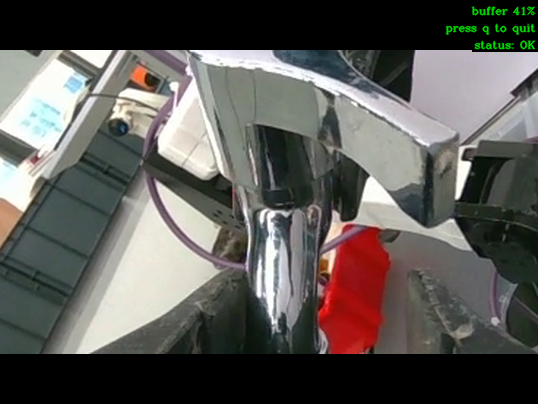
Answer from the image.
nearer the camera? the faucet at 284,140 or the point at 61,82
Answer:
the faucet at 284,140
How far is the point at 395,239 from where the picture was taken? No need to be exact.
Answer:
80 centimeters
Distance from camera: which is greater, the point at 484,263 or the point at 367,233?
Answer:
the point at 367,233
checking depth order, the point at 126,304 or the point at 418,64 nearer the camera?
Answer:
the point at 418,64
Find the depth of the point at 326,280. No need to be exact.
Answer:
71 centimeters
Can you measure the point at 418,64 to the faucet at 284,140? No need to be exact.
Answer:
65 centimeters
